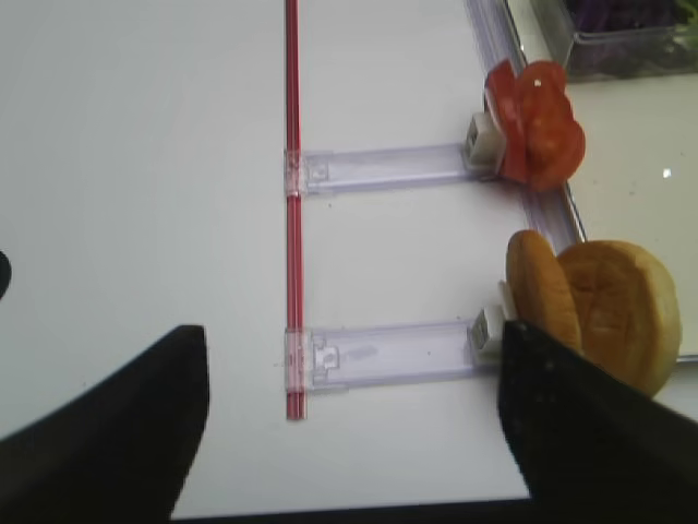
With the gripper as reference, the red strip located at x=295, y=240 sits to the left.
Ignoring sideways offset, the red strip located at x=295, y=240 is ahead of the fingertips along the gripper's axis by 24.0 centimeters.
